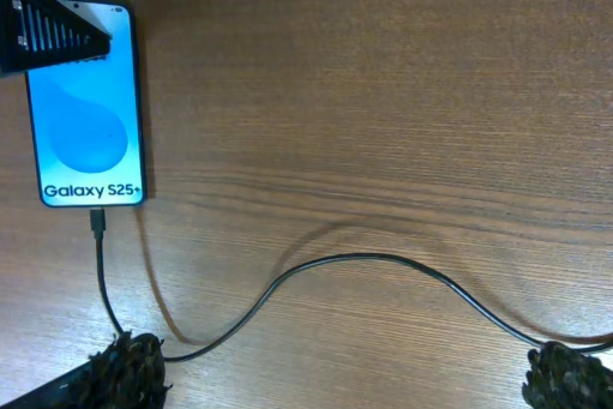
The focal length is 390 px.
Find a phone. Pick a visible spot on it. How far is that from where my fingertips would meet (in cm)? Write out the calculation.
Where the fingertips would meet: at (352, 357), depth ~ 9.5 cm
Phone: at (83, 91), depth ~ 31.0 cm
Forward = object depth - fingertip depth = 31.0 - 9.5 = 21.5 cm
Right of the fingertips ~ -21.6 cm
Down from the fingertips ~ -13.4 cm
Total distance = sqrt(forward**2 + right**2 + down**2) = sqrt(21.5**2 + (-21.6)**2 + (-13.4)**2) = 33.3 cm
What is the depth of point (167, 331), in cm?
34.5
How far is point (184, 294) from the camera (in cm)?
33.5
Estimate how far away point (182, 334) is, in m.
0.341
